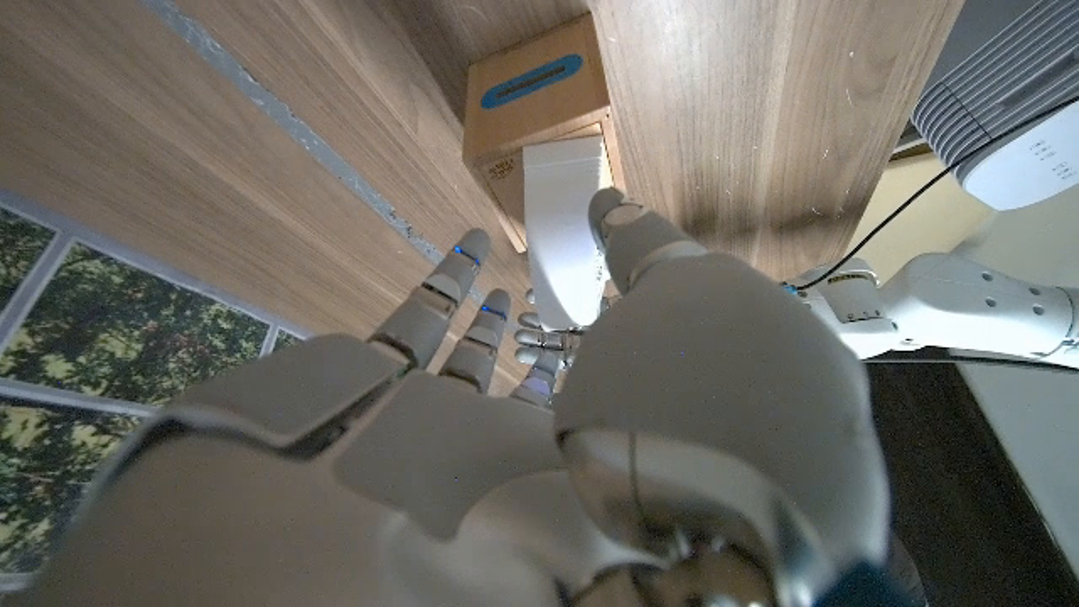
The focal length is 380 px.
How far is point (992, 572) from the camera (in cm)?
162.1
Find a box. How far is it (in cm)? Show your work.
Position in the image: (536, 85)
Edges: (471, 168), (609, 109)
Span in the image = sqrt((609 - 471)^2 + (168 - 109)^2) = 150 px
Physical span: about 8.3 cm
Depth = focal length * physical span / span in the image = 380 * 8.3 / 150 = 21.0 cm
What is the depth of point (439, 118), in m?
0.296
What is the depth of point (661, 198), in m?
0.380
